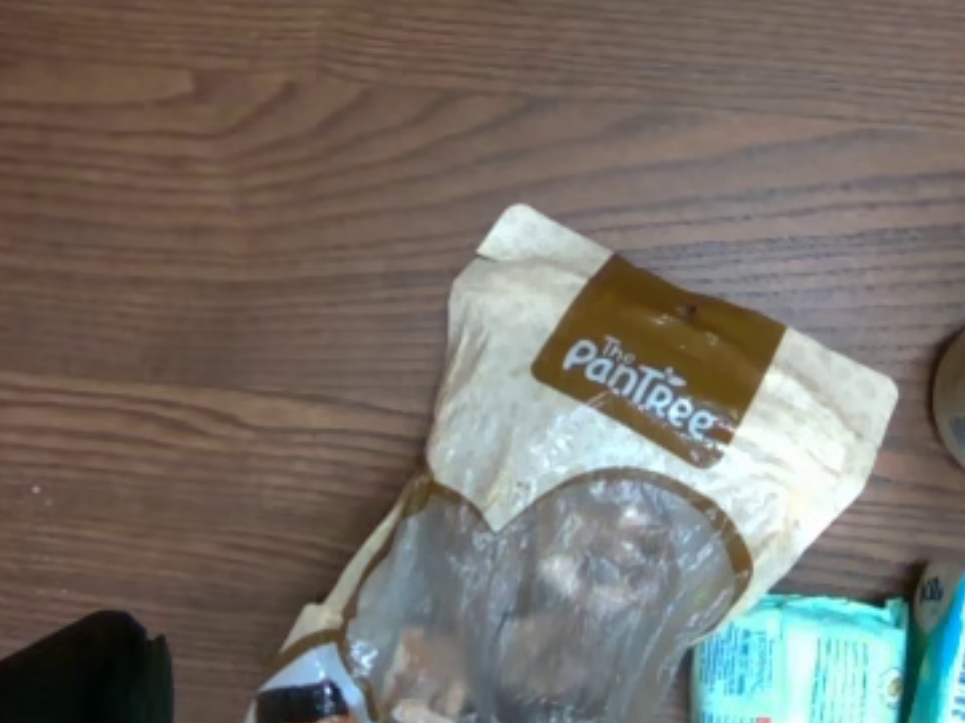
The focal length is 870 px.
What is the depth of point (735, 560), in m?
0.282
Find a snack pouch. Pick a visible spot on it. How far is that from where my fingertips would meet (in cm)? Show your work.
Where the fingertips would meet: pixel (567, 666), depth ≈ 9.5 cm
Snack pouch: pixel (802, 665), depth ≈ 28.8 cm
Forward = object depth − fingertip depth = 28.8 − 9.5 = 19.3 cm
Right of the fingertips ≈ 7.6 cm
Down from the fingertips ≈ 6.8 cm
Straight-line distance = √(forward² + right² + down²) = √(19.3² + 7.6² + 6.8²) = 21.8 cm
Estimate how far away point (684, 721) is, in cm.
31.1
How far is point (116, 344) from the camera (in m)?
0.327
